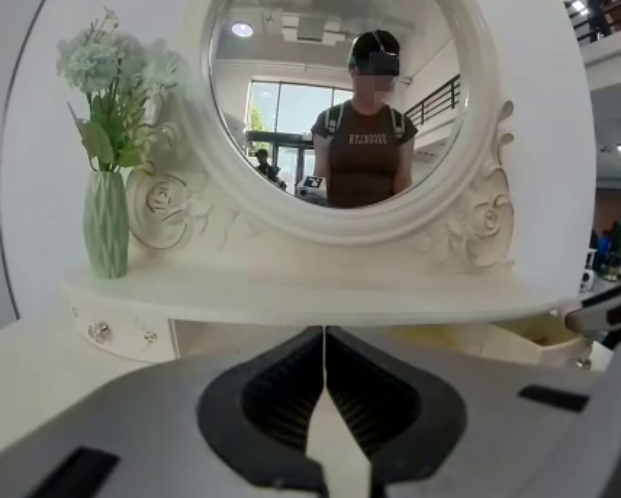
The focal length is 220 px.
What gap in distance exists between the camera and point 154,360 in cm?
21.8

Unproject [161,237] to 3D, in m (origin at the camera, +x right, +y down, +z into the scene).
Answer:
(-0.220, -0.012, 0.291)

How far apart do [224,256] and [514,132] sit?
1.769ft

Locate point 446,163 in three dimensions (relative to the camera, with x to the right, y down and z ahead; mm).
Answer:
(207, -126, 281)

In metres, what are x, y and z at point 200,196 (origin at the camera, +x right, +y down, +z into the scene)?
(-0.154, -0.070, 0.282)

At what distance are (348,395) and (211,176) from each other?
285mm

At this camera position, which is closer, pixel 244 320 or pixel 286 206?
pixel 244 320

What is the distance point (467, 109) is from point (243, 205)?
389mm

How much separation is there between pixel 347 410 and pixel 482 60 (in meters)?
0.497

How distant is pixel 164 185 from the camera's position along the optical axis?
0.263 metres

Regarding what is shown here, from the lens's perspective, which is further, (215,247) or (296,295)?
(215,247)

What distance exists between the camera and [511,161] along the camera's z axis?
28.3 cm

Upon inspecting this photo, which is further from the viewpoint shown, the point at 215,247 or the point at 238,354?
the point at 215,247

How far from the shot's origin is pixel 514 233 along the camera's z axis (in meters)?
0.318

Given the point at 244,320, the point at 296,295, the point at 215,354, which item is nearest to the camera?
the point at 215,354

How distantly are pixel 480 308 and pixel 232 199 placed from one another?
0.347 meters

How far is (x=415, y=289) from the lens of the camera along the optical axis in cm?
28.1

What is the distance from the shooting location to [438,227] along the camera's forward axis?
310 mm

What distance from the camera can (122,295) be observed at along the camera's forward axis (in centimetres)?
19.7

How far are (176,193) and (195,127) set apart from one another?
0.095 metres

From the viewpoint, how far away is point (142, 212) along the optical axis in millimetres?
270

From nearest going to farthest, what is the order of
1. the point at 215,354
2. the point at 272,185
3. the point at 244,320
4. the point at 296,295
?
the point at 215,354
the point at 244,320
the point at 296,295
the point at 272,185

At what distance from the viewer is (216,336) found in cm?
29.1
